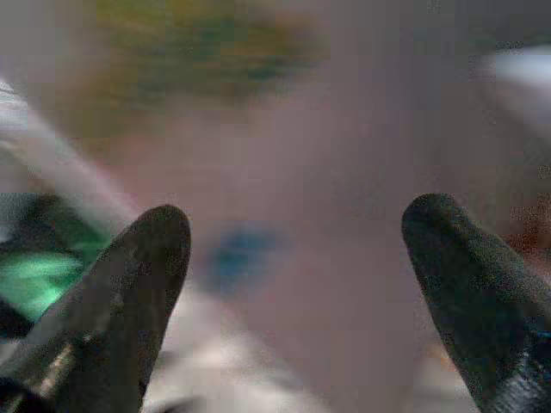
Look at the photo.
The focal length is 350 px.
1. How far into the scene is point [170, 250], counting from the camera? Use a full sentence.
From the viewpoint of this photo, point [170, 250] is 85 millimeters away.
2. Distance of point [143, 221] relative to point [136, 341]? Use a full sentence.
The actual distance between point [136, 341] and point [143, 221] is close to 31 millimeters.
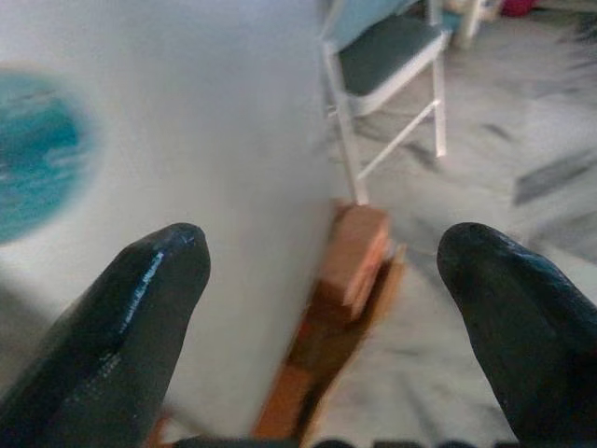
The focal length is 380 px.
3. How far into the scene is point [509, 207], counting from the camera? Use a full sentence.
From the viewpoint of this photo, point [509, 207] is 1022 millimeters away.
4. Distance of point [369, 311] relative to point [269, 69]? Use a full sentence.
The actual distance between point [269, 69] and point [369, 311] is close to 581 millimeters.
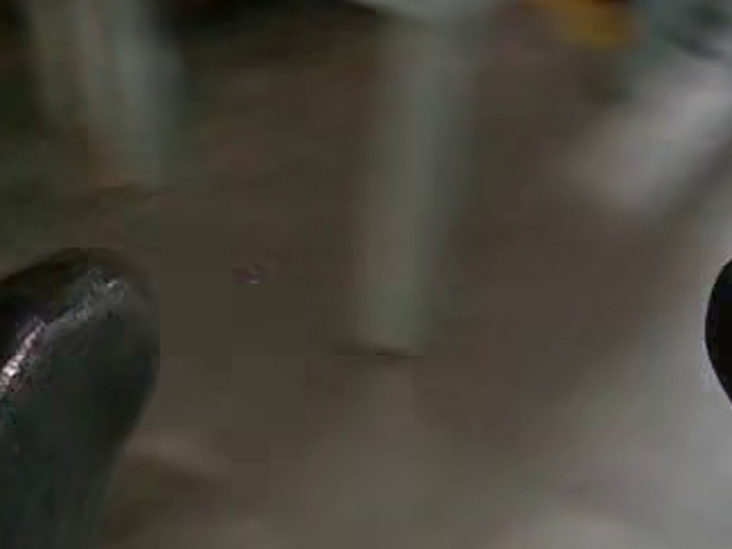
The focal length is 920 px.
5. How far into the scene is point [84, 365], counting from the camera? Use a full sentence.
From the viewpoint of this photo, point [84, 365] is 82 millimeters away.
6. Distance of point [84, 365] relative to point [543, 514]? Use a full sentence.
The actual distance between point [543, 514] and point [84, 365] is close to 899 millimeters.
